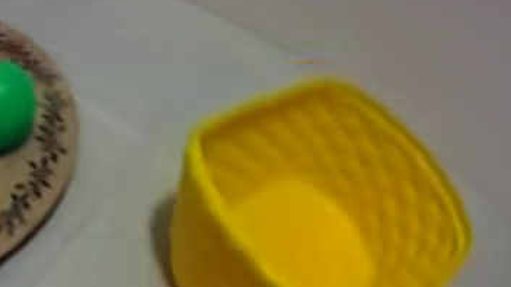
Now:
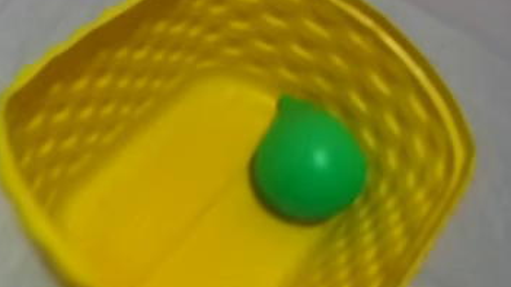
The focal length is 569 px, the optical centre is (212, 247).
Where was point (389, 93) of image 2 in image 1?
[415, 200]
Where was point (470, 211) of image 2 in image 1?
out of view
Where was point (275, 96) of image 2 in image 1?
[332, 200]
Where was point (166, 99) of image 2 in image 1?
[259, 183]
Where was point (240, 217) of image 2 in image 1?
[302, 275]
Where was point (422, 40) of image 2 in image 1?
hidden
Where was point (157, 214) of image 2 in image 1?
hidden
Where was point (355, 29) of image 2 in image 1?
[399, 153]
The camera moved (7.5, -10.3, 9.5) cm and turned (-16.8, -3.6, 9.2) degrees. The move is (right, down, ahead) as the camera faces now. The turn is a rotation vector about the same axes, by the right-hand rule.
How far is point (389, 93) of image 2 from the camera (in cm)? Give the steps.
Same point in image 1: (415, 200)
Lens distortion: too large to triangulate
Estimated depth ≈ 30.2 cm
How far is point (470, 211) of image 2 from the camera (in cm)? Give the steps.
Same point in image 1: out of view, so can't triangulate
Estimated depth ≈ 37.2 cm
